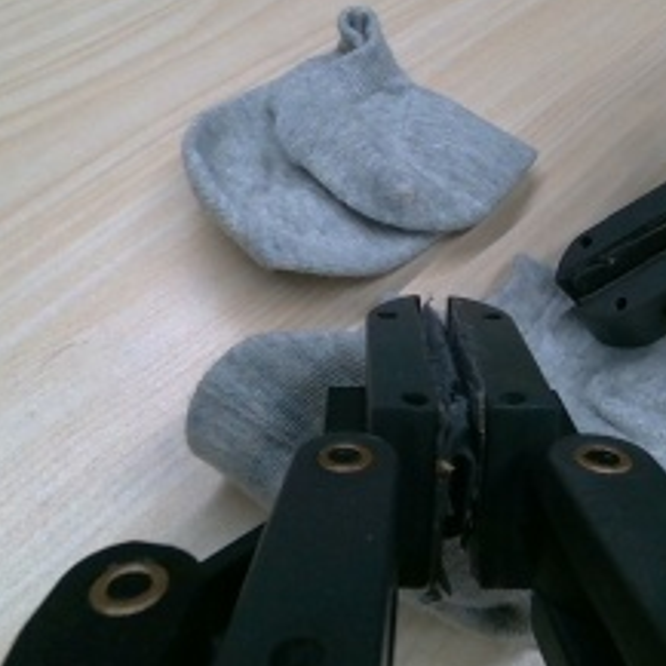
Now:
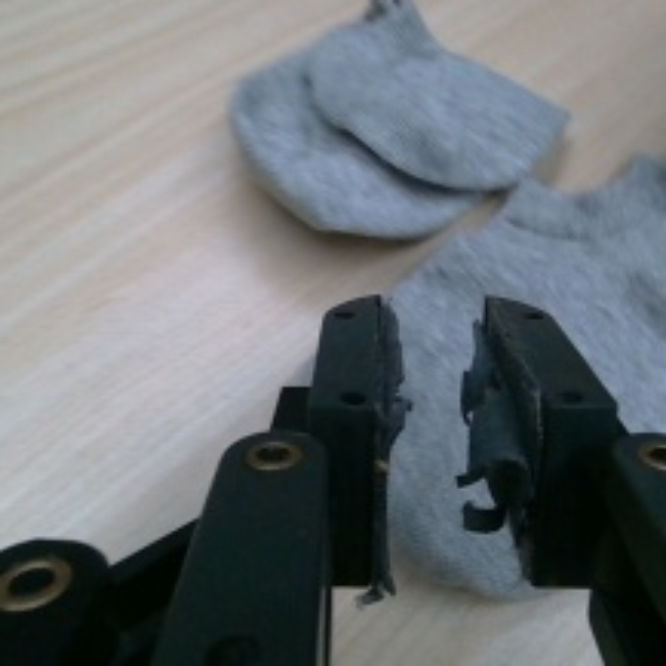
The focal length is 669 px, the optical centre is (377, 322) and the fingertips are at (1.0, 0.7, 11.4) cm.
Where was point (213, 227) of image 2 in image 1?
[175, 267]
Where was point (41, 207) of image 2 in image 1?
[2, 251]
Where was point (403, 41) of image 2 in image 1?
[369, 76]
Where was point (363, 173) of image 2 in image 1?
[320, 209]
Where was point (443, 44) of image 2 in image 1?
[410, 77]
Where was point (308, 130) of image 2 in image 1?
[269, 163]
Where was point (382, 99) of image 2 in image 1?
[339, 138]
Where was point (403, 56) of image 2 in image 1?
[368, 92]
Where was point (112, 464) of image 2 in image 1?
[74, 514]
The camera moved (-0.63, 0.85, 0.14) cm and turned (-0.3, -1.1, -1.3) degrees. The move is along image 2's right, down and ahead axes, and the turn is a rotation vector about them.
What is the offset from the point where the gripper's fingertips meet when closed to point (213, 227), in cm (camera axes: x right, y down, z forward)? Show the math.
Same point in image 1: (175, 267)
Lens distortion: small
With the camera's turn undone = (175, 267) rotated by (0.3, 1.1, 1.3) degrees = (190, 259)
Shift in y = 259 − 227 = 32 px
Pixels from centre = 259 − 322 = -63 px
Depth = (focal length × move down − pixels from centre × move ahead) / shift = (669 × 0.85 − (-63) × 0.14) / 32 = (568.65 − (-8.82)) / 32 = 577.47 / 32 = 18.0 cm
Right of the camera = (x − centre x) × depth / focal length = (213 − 377) × 18.0 / 669 = -4.4 cm
Down from the camera = (y − centre y) × depth / focal length = (227 − 322) × 18.0 / 669 = -2.6 cm
Offset = (right, down, depth) − fingertips = (-4.4, -2.6, 18.0) − (1.0, 0.7, 11.4) = (-5.4, -3.3, 6.6) cm
Between the fingers? no
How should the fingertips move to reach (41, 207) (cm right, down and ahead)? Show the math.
Same point in image 1: (2, 251)
Lens distortion: small
With the camera's turn undone = (2, 251) rotated by (0.3, 1.1, 1.3) degrees = (20, 240)
Shift in y = 240 − 207 = 33 px
Pixels from centre = 240 − 322 = -82 px
Depth = (focal length × move down − pixels from centre × move ahead) / shift = (669 × 0.85 − (-82) × 0.14) / 33 = (568.65 − (-11.48)) / 33 = 580.13 / 33 = 17.6 cm
Right of the camera = (x − centre x) × depth / focal length = (41 − 377) × 17.6 / 669 = -8.8 cm
Down from the camera = (y − centre y) × depth / focal length = (207 − 322) × 17.6 / 669 = -3.0 cm
Offset = (right, down, depth) − fingertips = (-8.8, -3.0, 17.6) − (1.0, 0.7, 11.4) = (-9.8, -3.7, 6.2) cm
Between the fingers? no
